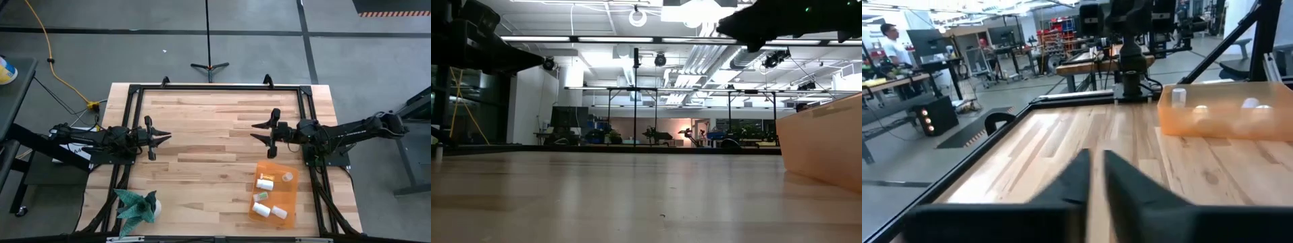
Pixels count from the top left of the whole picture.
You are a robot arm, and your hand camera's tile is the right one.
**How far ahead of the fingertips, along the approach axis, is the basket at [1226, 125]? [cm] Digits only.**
30.5

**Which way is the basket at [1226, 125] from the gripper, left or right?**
right

